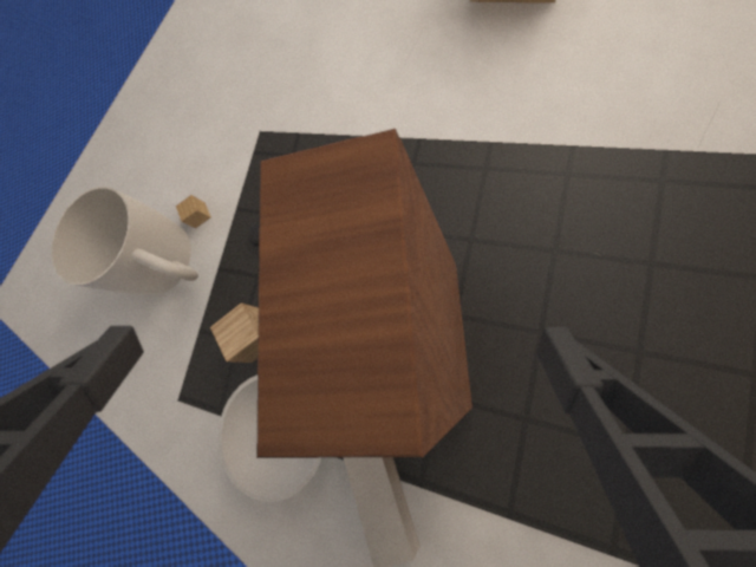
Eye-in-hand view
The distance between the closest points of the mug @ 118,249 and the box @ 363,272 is 15.3 cm.
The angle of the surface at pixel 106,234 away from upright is 5 deg.
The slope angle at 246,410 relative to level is 44 deg.
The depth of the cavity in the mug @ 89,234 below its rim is 6.2 cm.
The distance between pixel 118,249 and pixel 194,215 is 8.7 cm.
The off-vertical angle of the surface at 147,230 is 1 deg.
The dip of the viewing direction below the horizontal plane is 68 deg.
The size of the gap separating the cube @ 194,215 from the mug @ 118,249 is 0.7 cm.
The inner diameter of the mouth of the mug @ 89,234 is 7.8 cm.
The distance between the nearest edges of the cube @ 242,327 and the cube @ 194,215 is 11.0 cm.
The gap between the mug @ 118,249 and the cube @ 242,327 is 4.4 cm.
